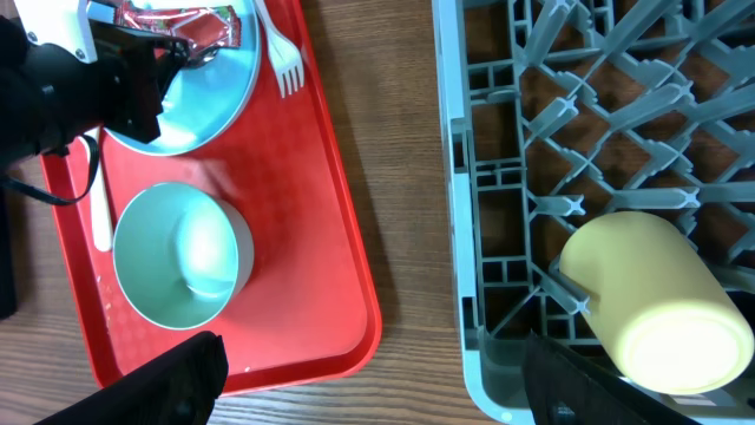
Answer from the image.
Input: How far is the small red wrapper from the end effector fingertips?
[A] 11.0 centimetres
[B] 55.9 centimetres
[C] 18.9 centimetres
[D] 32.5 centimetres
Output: [D]
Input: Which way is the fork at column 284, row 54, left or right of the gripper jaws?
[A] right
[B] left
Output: [B]
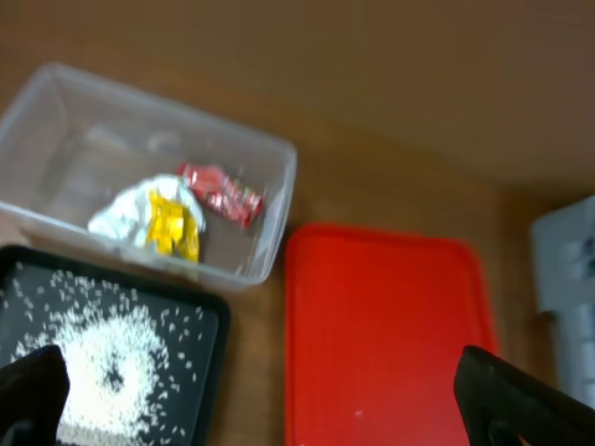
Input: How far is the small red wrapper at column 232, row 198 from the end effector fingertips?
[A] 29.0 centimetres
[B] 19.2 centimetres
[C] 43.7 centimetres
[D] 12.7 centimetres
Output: [C]
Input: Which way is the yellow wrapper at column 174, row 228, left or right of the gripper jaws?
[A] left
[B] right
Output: [A]
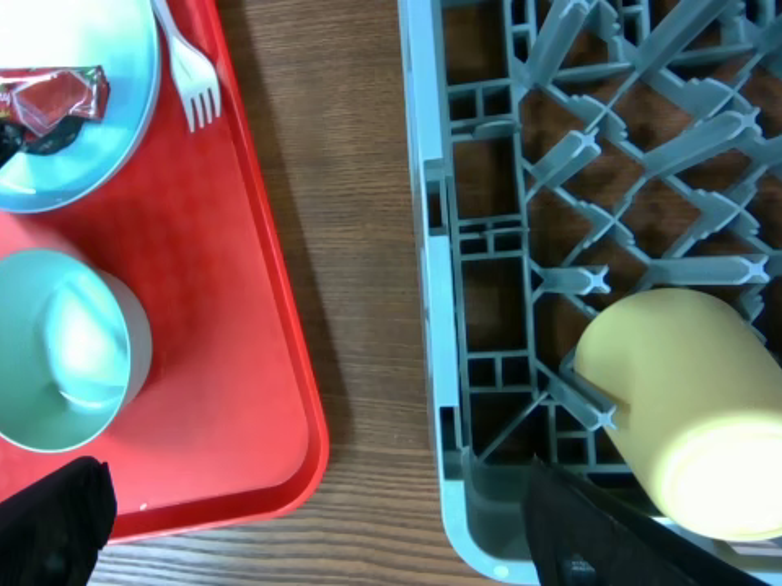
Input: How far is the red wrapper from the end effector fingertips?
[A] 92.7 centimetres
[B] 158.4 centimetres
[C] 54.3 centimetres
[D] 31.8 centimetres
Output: [D]
